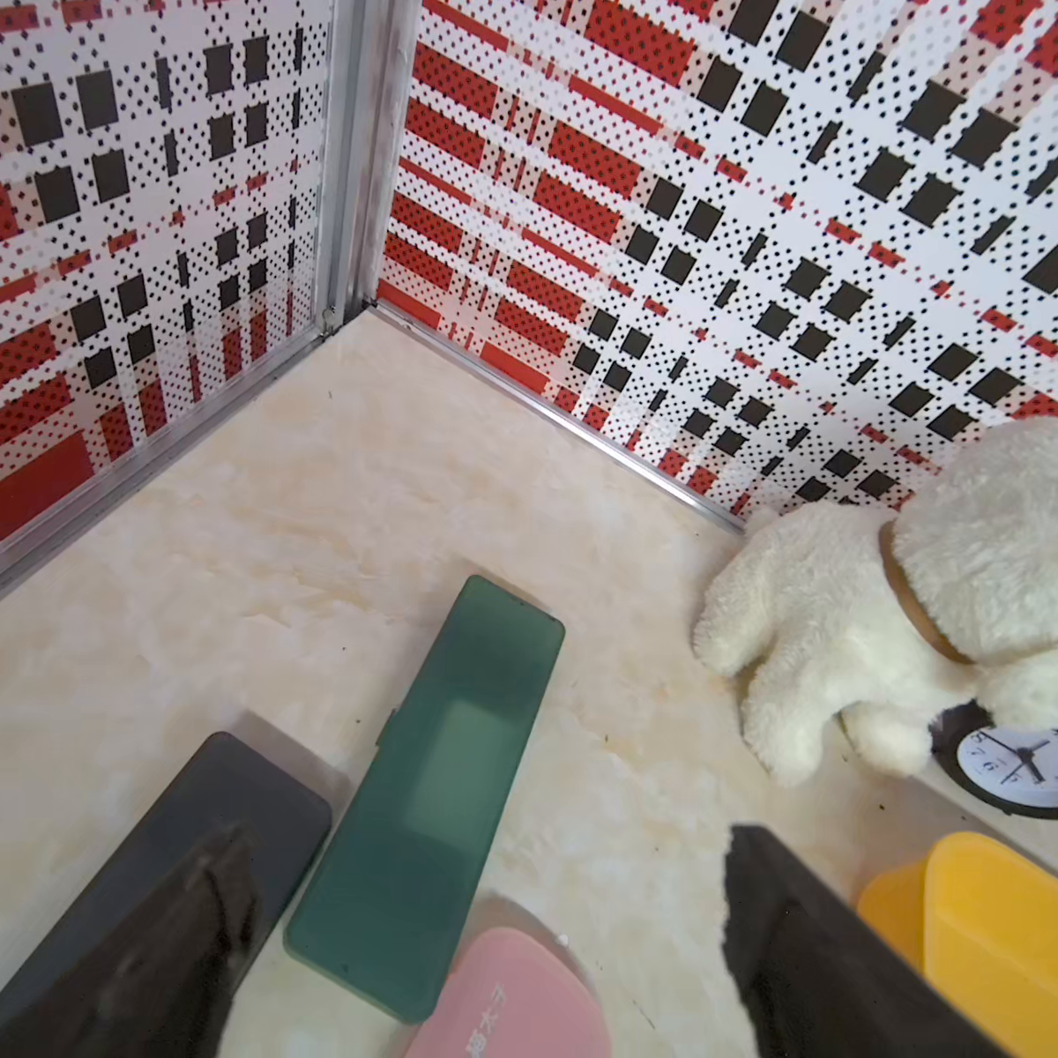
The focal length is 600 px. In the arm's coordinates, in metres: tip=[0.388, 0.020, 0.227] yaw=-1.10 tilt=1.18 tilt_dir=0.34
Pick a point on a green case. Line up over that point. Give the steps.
Green case: pixel (384, 905)
Where the gripper would land: (339, 972)
Gap right in the picture ≈ 0.016 m
Gap up in the picture ≈ 0.022 m
Picture right, in the arm's axes = (cos(yaw), sin(yaw)) = (cos(-1.10), sin(-1.10)) = (0.454, -0.891)
Picture up, in the arm's axes = (-sin(yaw), cos(yaw)) = (0.891, 0.454)
Move = gap right × picture right + gap up × picture up = 0.016 × (0.454, -0.891) + 0.022 × (0.891, 0.454) = (0.027, -0.004) m
Goal = tip + move = (0.388, 0.020) + (0.027, -0.004) = (0.415, 0.016) m
Length of the move = √(0.027² + (-0.004)²) = 0.027 m
Lined up before moving (within 0.02 m)? 0.027 ≥ 0.02, so no
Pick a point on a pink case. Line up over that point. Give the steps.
Pink case: pixel (514, 1008)
Where the gripper would land: (339, 972)
Gap right in the picture ≈ 0.077 m
Gap up in the picture ≈ -0.009 m
Picture right, in the arm's axes = (cos(yaw), sin(yaw)) = (cos(-1.10), sin(-1.10)) = (0.454, -0.891)
Picture up, in the arm's axes = (-sin(yaw), cos(yaw)) = (0.891, 0.454)
Move = gap right × picture right + gap up × picture up = 0.077 × (0.454, -0.891) + (-0.009) × (0.891, 0.454) = (0.027, -0.073) m
Goal = tip + move = (0.388, 0.020) + (0.027, -0.073) = (0.415, -0.053) m
Length of the move = √(0.027² + (-0.073)²) = 0.078 m
Lined up before moving (within 0.02 m)? 0.078 ≥ 0.02, so no
